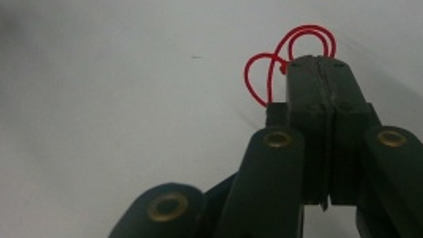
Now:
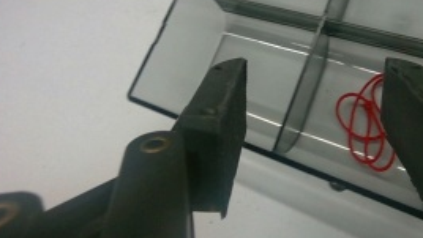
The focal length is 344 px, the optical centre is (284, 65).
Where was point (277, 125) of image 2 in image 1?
out of view
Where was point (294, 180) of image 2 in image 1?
out of view
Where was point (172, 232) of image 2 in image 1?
on the gripper
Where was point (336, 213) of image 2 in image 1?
out of view
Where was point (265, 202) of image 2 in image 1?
out of view
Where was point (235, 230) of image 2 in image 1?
out of view
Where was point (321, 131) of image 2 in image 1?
out of view
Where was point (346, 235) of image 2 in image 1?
out of view
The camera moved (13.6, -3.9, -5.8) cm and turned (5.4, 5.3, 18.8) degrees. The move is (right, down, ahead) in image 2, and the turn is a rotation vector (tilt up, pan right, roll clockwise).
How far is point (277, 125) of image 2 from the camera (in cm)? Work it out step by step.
Same point in image 1: out of view, so can't triangulate
Depth by eye ≈ 16.2 cm
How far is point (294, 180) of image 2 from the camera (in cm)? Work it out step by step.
Same point in image 1: out of view, so can't triangulate
Depth by eye ≈ 15.2 cm
